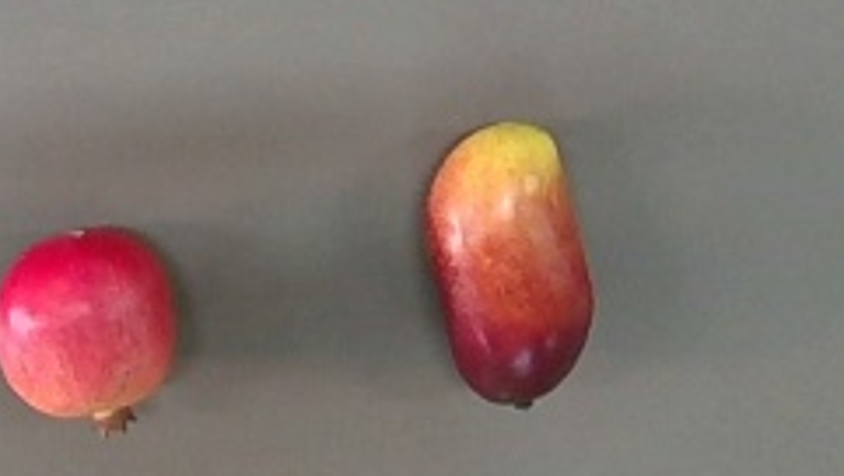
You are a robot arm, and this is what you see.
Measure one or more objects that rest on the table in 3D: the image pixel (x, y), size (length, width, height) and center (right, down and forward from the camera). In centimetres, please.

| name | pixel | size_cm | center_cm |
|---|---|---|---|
| red apple | [506, 246] | [11.3, 6.1, 5.3] | [3.4, 0.6, 59.6] |

